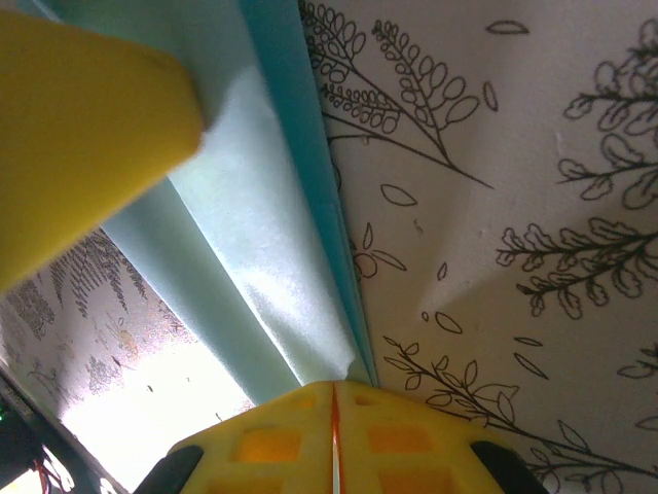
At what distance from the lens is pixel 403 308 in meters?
0.074

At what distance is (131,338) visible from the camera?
153mm

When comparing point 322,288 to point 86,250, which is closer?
point 322,288

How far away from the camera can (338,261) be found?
0.075 metres

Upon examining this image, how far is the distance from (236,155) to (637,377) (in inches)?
2.82

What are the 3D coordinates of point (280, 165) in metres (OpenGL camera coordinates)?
(-0.009, 0.014, -0.070)

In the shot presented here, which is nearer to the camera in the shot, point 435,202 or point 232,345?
point 435,202

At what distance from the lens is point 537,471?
0.070 m

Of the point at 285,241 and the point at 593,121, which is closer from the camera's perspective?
the point at 593,121

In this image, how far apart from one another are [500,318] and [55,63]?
70mm

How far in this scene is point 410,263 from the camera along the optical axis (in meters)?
0.069

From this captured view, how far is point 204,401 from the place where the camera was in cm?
13.7

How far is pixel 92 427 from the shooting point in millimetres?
241

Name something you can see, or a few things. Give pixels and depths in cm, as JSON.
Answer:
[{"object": "paper", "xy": [257, 237], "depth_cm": 8.1}]

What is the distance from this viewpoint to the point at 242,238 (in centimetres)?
8.4

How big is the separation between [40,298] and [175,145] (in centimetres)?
19.5

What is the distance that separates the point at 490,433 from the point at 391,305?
2.8 cm

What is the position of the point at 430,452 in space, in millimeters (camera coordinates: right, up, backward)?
(16, -33, -65)
